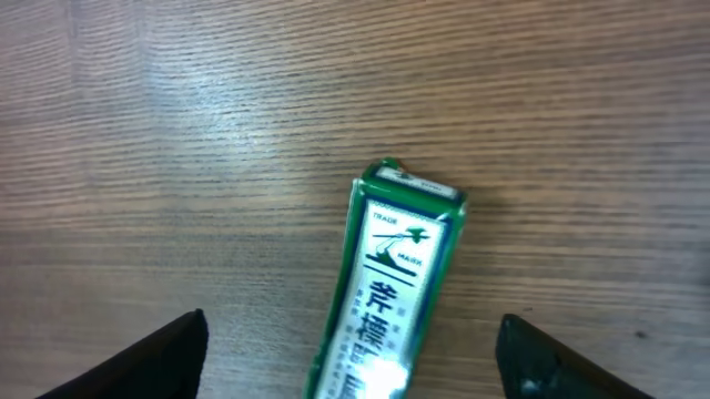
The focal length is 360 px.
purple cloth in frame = no
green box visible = yes
